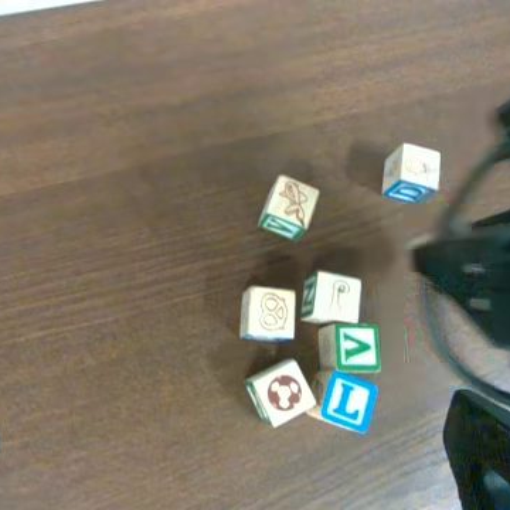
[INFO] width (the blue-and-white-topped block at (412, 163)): 3.8 centimetres
